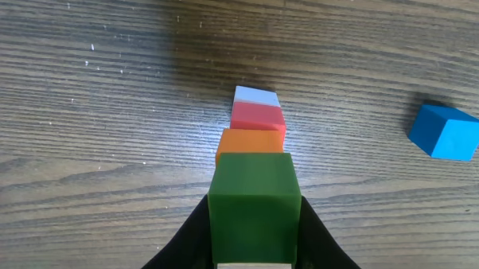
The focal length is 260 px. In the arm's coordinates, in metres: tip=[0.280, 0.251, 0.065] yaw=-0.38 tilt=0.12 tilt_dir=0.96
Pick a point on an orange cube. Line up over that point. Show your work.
Orange cube: at (251, 140)
Going straight down, the gripper lands at: (254, 210)
Offset right in the image ~ -0.002 m
Offset up in the image ~ 0.023 m
Image right, in the arm's axes = (cos(yaw), sin(yaw)) = (cos(-0.38), sin(-0.38)) = (0.929, -0.371)
Image up, in the arm's axes = (-sin(yaw), cos(yaw)) = (0.371, 0.929)
Move = offset right * image right + offset up * image up = -0.002 * (0.929, -0.371) + 0.023 * (0.371, 0.929) = (0.007, 0.022) m
New position = tip + move = (0.280, 0.251) + (0.007, 0.022) = (0.287, 0.273) m
Length of the move = sqrt(0.007**2 + 0.022**2) = 0.023 m
Lined up to begin with (within 0.02 m)? 0.023 >= 0.02, so no
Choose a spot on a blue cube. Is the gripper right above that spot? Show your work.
Blue cube: at (447, 133)
Going straight down, the gripper lands at: (254, 210)
Offset right in the image ~ 0.115 m
Offset up in the image ~ 0.009 m
Image right, in the arm's axes = (cos(yaw), sin(yaw)) = (cos(-0.38), sin(-0.38)) = (0.929, -0.371)
Image up, in the arm's axes = (-sin(yaw), cos(yaw)) = (0.371, 0.929)
Move = offset right * image right + offset up * image up = 0.115 * (0.929, -0.371) + 0.009 * (0.371, 0.929) = (0.110, -0.034) m
New position = tip + move = (0.280, 0.251) + (0.110, -0.034) = (0.390, 0.217) m
Length of the move = sqrt(0.110**2 + (-0.034)**2) = 0.115 m
Lined up (within 0.02 m)? 0.115 >= 0.02, so no
